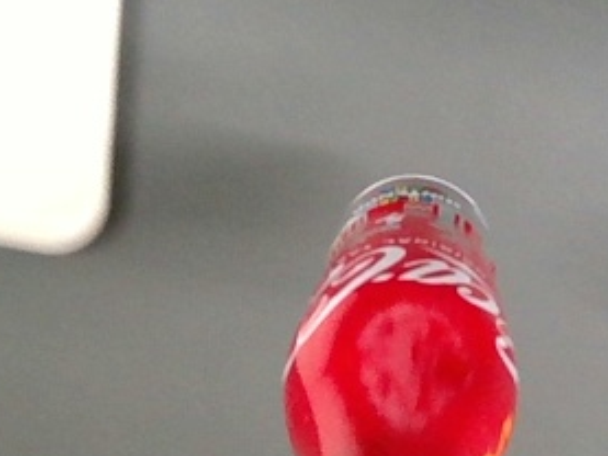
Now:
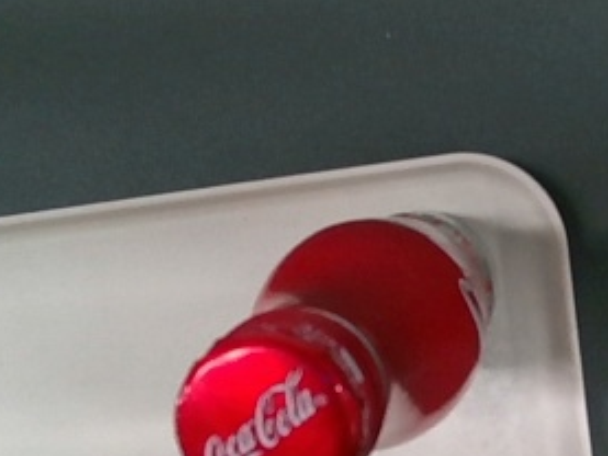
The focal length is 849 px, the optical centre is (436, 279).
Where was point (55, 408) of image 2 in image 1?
out of view
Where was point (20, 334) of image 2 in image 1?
out of view
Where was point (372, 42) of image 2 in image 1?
out of view
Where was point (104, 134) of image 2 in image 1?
out of view
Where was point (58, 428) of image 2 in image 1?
out of view
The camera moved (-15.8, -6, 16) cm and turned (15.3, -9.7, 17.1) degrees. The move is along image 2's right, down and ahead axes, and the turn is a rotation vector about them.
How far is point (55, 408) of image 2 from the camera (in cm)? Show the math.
Match in image 1: out of view, so can't triangulate
Estimated depth ≈ 31.7 cm
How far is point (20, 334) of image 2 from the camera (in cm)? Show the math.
Match in image 1: out of view, so can't triangulate
Estimated depth ≈ 31.5 cm
